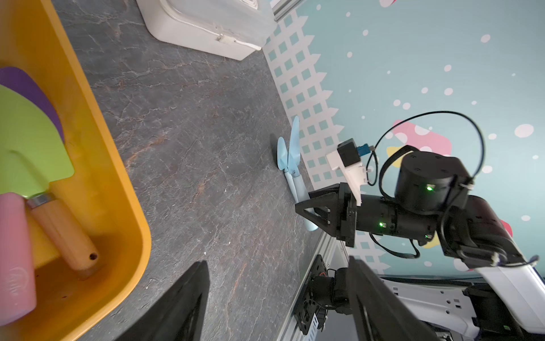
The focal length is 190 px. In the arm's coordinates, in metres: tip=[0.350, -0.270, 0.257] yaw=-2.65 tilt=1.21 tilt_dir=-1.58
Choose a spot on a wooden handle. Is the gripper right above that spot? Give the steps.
Wooden handle: at (54, 216)
Where the gripper would land: (141, 274)
Gap right in the picture: about -0.074 m
Gap up in the picture: about 0.046 m
Picture right, in the arm's axes = (cos(yaw), sin(yaw)) = (cos(-2.65), sin(-2.65)) = (-0.882, -0.472)
Picture up, in the arm's axes = (-sin(yaw), cos(yaw)) = (0.472, -0.882)
Move = gap right * picture right + gap up * picture up = -0.074 * (-0.882, -0.472) + 0.046 * (0.472, -0.882) = (0.087, -0.006) m
Goal = tip + move = (0.350, -0.270) + (0.087, -0.006) = (0.437, -0.276) m
Length of the move = sqrt(0.087^2 + (-0.006)^2) = 0.087 m
Lined up (within 0.02 m)? 0.087 >= 0.02, so no
